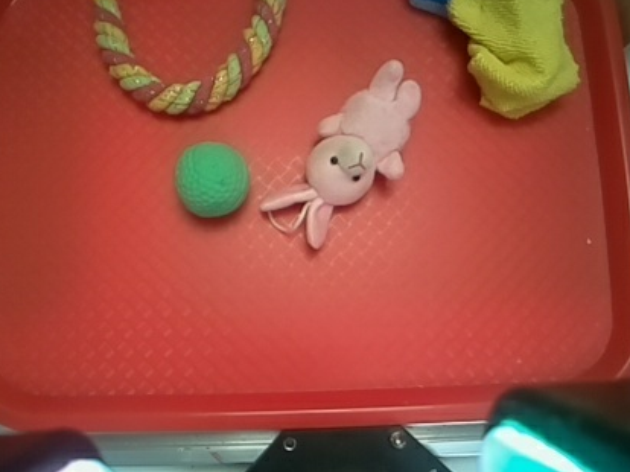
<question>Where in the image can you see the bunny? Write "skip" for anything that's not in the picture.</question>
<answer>column 356, row 156</answer>
